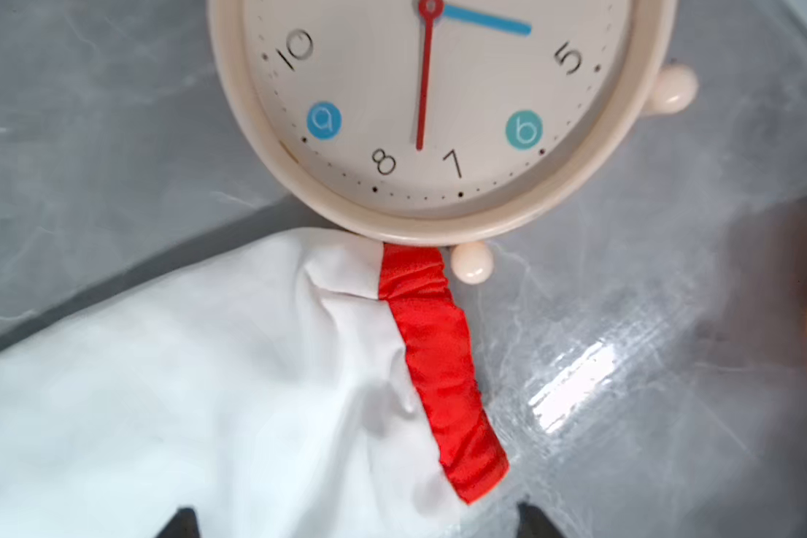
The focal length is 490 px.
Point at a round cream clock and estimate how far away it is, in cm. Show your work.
Location: (439, 35)
Endpoints: (211, 42), (668, 42)
Apparent size = 668 - 211 = 457 px
True size ≈ 12.2 cm
Distance from the camera = focal length × true size / apparent size = 490 × 12.2 / 457 = 13.1 cm
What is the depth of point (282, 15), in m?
0.14
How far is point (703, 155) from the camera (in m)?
0.16
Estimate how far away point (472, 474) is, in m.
0.16
